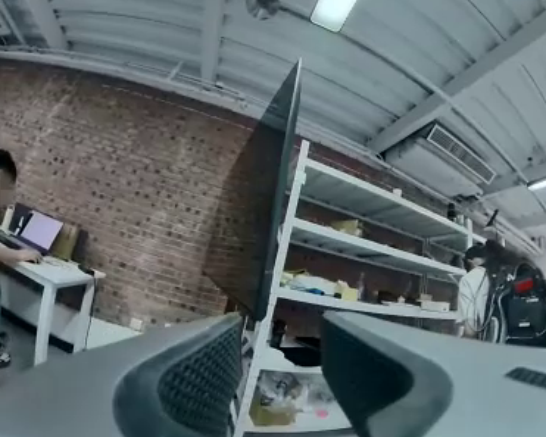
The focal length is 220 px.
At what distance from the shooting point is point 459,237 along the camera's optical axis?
201.7 cm

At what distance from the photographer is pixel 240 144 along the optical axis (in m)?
2.025

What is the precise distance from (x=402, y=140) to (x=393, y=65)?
88.1 centimetres

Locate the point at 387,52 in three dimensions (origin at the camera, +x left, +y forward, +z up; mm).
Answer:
(-799, 1207, 1156)

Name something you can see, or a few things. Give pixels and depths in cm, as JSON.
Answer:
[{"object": "brick wall", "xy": [131, 203], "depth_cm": 167.2}]

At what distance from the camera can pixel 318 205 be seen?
2100mm

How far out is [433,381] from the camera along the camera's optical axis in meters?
0.054

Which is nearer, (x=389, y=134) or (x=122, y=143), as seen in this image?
(x=122, y=143)

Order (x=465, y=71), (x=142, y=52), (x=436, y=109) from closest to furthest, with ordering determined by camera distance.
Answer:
(x=465, y=71) < (x=436, y=109) < (x=142, y=52)

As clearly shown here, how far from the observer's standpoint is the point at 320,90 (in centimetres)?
199.6

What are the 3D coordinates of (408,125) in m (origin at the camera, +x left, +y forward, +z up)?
(-1.346, 1.890, 0.915)

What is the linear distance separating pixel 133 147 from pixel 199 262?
118.3 cm

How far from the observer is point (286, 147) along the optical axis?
19.96 inches

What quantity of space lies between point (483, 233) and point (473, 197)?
991 mm

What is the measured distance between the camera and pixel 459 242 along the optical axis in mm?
2180

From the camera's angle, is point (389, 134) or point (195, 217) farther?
point (389, 134)

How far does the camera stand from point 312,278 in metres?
1.539

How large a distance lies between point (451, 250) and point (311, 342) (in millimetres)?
2426
